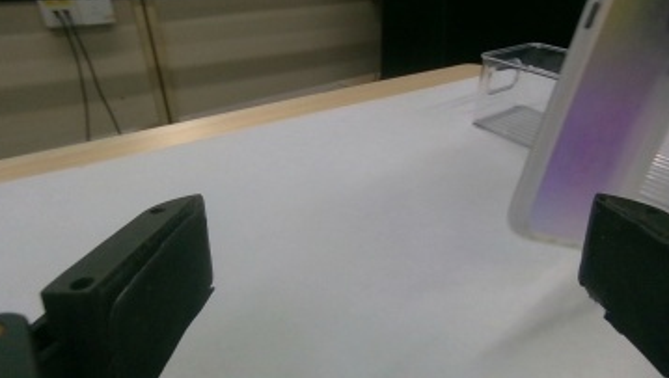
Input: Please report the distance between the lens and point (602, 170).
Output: roughly 20.2 cm
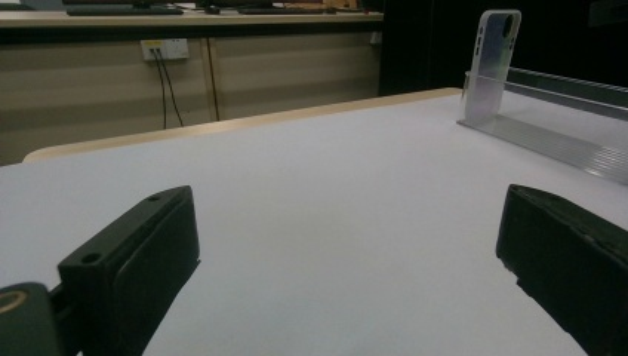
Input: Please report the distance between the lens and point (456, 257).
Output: roughly 23.1 cm
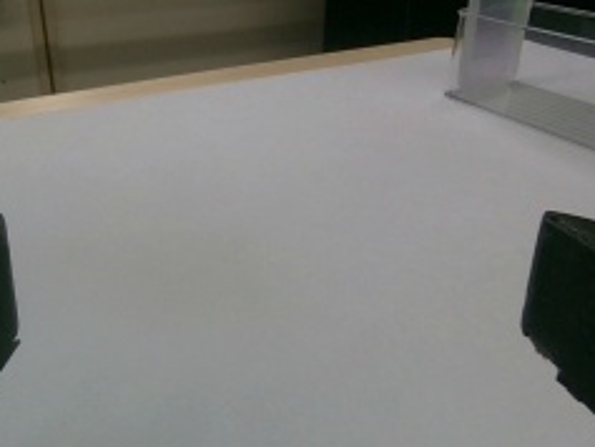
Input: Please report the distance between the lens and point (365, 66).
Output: roughly 56.3 cm
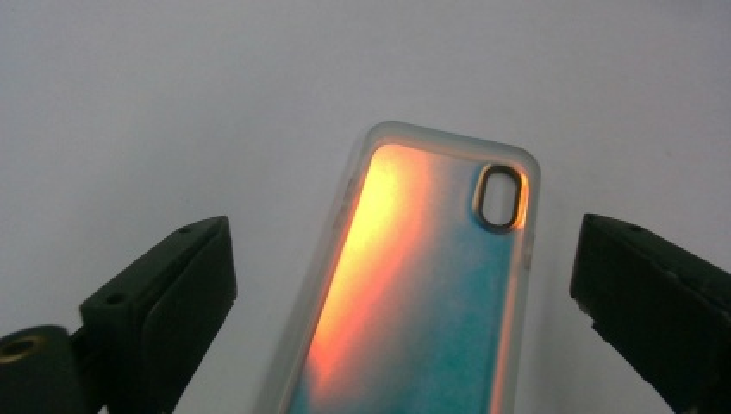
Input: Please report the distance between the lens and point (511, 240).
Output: roughly 15.1 cm
